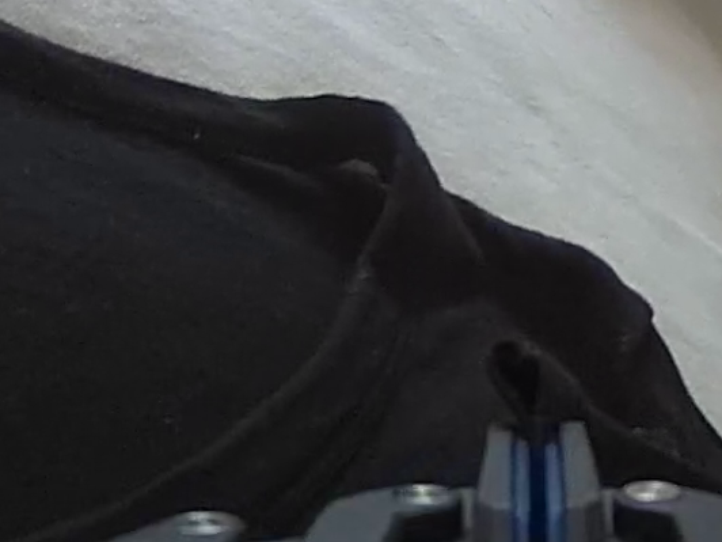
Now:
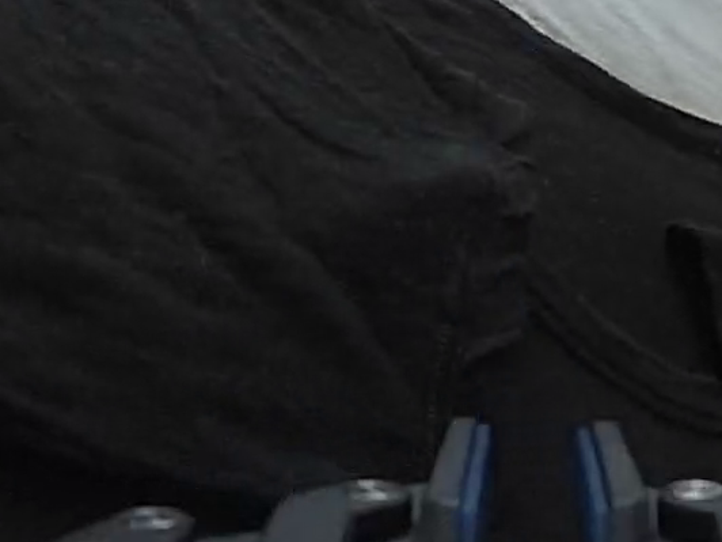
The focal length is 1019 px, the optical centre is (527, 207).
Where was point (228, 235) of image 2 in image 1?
out of view
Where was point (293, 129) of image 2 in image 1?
out of view
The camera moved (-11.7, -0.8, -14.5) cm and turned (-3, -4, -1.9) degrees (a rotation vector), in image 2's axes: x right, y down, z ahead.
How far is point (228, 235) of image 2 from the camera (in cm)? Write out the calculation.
Same point in image 1: out of view, so can't triangulate
Estimated depth ≈ 16.1 cm
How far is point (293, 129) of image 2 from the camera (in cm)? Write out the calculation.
Same point in image 1: out of view, so can't triangulate
Estimated depth ≈ 19.2 cm
